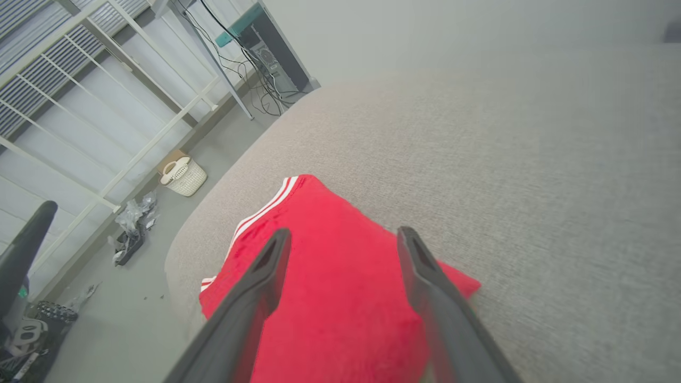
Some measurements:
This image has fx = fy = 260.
Say which is nearer to the lens: the point at (165, 171) or the point at (443, 114). Answer: I'd say the point at (443, 114).
Estimate depth: the point at (99, 155). Round it. Answer: Somewhere near 147 centimetres.
Who's closer to the camera, the point at (115, 172) or the point at (183, 240)? Answer: It looks like the point at (183, 240) is nearer.
I want to know how far the point at (504, 98) is from the camera. Round it. Answer: That's 26 centimetres.
How far does the point at (443, 114) sit from the point at (99, 155)? Round it. Answer: Around 192 centimetres, point to point.
What is the Euclidean distance between the point at (91, 48) and the point at (115, 172)? Round it. Answer: Somewhere around 68 centimetres.
